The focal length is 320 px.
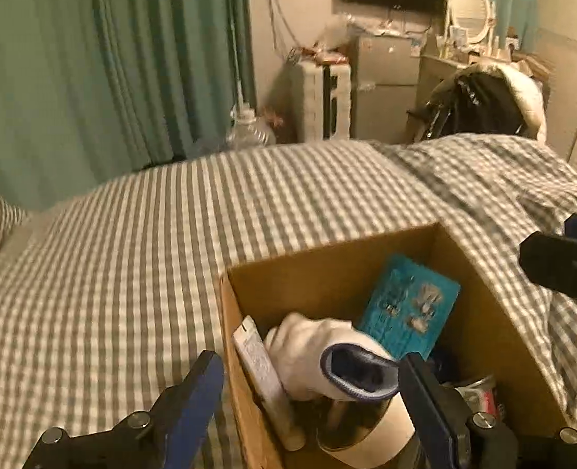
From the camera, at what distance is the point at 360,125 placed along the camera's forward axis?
5.921ft

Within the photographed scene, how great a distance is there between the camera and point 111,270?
382 mm

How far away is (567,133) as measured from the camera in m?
1.715

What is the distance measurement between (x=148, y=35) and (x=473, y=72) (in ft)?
5.982

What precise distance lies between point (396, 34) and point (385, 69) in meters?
0.238

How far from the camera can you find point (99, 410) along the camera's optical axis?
24.9 centimetres

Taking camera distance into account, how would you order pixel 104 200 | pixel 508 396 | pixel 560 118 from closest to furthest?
1. pixel 508 396
2. pixel 104 200
3. pixel 560 118

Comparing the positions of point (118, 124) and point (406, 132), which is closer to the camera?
point (406, 132)

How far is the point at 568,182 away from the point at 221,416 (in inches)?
26.51

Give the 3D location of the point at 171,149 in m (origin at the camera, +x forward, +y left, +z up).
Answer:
(2.121, 0.827, 0.613)

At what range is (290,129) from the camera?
6.246ft

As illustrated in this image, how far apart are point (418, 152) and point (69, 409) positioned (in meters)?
0.663

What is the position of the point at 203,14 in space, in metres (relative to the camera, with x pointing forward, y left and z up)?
(1.637, 0.550, 1.406)

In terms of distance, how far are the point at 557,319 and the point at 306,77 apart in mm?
1602

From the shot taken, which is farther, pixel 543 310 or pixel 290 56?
pixel 290 56

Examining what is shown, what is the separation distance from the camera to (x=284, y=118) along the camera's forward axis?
1.941 m

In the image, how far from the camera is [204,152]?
187.4cm

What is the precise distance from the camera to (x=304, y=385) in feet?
0.703

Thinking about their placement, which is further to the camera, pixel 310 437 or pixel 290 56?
pixel 290 56

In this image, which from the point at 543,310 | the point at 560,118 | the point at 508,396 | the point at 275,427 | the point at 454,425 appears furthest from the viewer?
the point at 560,118

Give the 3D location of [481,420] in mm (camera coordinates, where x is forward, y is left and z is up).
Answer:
(67, -55, -51)

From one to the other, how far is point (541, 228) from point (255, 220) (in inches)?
17.25

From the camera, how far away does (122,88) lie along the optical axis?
1718 mm
